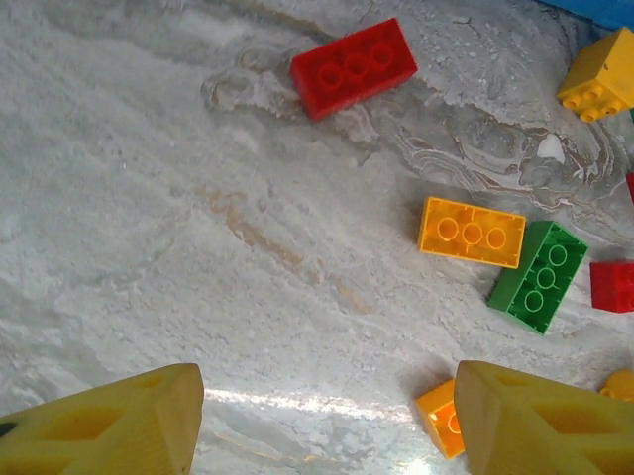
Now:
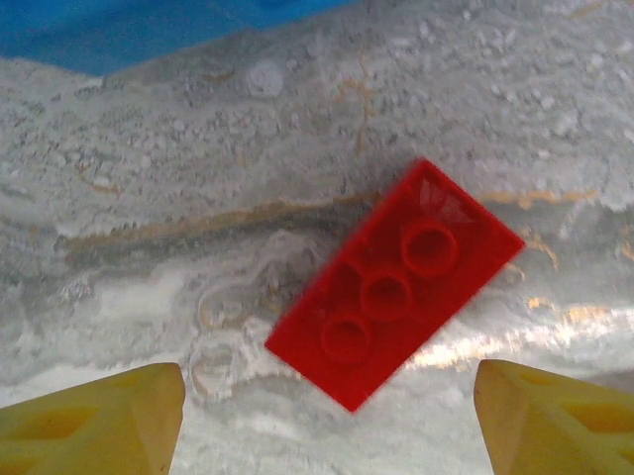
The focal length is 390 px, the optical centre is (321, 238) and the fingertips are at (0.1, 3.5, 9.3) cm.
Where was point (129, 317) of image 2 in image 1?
[197, 35]
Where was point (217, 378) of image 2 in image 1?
[229, 96]
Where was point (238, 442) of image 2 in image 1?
[218, 142]
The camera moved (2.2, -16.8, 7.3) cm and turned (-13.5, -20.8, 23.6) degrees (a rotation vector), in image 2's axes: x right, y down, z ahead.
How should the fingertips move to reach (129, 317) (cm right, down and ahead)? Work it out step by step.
Same point in image 1: (197, 35)
Lens distortion: small
With the camera's turn undone = (197, 35) rotated by (13.5, 20.8, -23.6) degrees = (239, -27)
Shift in y = -27 - 317 = -344 px
Pixels from centre = -27 - 238 = -265 px
Depth = (focal length · move down - pixels from centre · move ahead) / shift = (390 · (-16.8) - (-265) · 7.3) / (-344) = (-6552 - (-1934.5)) / (-344) = -4617.5 / (-344) = 13.4 cm
Right of the camera = (x - centre x) · depth / focal length = (129 - 321) · 13.4 / 390 = -6.6 cm
Down from the camera = (y - centre y) · depth / focal length = (317 - 238) · 13.4 / 390 = 2.7 cm
From the fingertips = (right, down, depth) - fingertips = (-6.6, 2.7, 13.4) - (0.1, 3.5, 9.3) = (-6.7, -0.8, 4.1) cm
Between the fingers? no
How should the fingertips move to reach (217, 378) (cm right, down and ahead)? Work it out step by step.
Same point in image 1: (229, 96)
Lens distortion: small
With the camera's turn undone = (229, 96) rotated by (13.5, 20.8, -23.6) degrees = (295, 17)
Shift in y = 17 - 378 = -361 px
Pixels from centre = 17 - 238 = -221 px
Depth = (focal length · move down - pixels from centre · move ahead) / shift = (390 · (-16.8) - (-221) · 7.3) / (-361) = (-6552 - (-1613.3)) / (-361) = -4938.7 / (-361) = 13.7 cm
Right of the camera = (x - centre x) · depth / focal length = (217 - 321) · 13.7 / 390 = -3.7 cm
Down from the camera = (y - centre y) · depth / focal length = (378 - 238) · 13.7 / 390 = 4.9 cm
From the fingertips = (right, down, depth) - fingertips = (-3.7, 4.9, 13.7) - (0.1, 3.5, 9.3) = (-3.8, 1.4, 4.4) cm
Between the fingers? no
